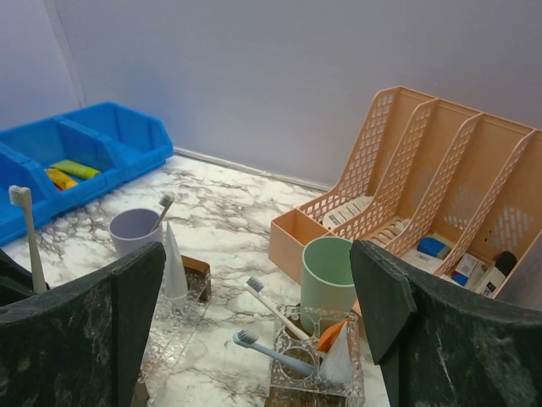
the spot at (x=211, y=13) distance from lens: 71.6 cm
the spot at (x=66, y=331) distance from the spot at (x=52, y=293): 1.7 cm
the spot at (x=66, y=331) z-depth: 7.6 cm
